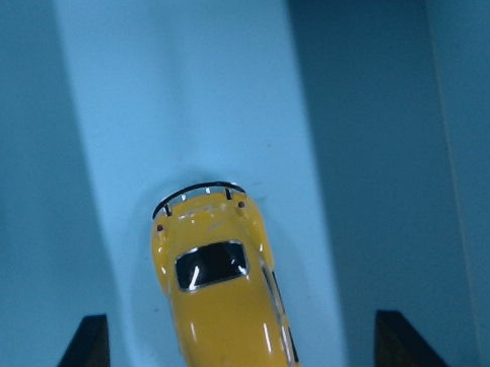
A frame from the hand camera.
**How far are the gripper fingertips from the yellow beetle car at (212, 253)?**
27 mm

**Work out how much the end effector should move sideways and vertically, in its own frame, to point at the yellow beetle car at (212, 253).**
left: 9 mm and up: 21 mm

